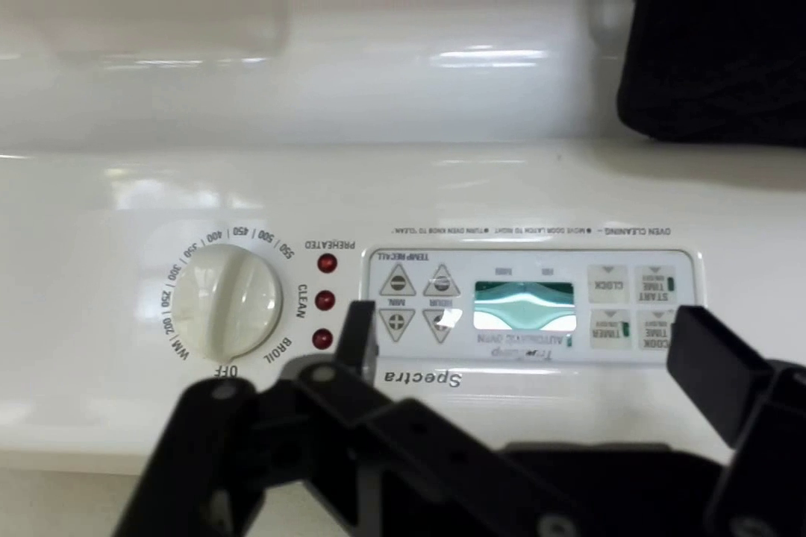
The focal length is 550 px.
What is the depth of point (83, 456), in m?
0.254
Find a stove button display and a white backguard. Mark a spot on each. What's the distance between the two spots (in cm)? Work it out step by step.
Stove button display: at (533, 306), depth ≈ 24.6 cm
White backguard: at (416, 194), depth ≈ 26.1 cm
Difference across the image ≈ 7.5 cm
Depth difference = 26.1 − 24.6 = 1.5 cm
Straight-line distance = √(difference across the image² + depth difference²) = √(7.5² + 1.5²) = 7.6 cm
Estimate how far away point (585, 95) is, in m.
0.339
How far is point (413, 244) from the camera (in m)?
0.256
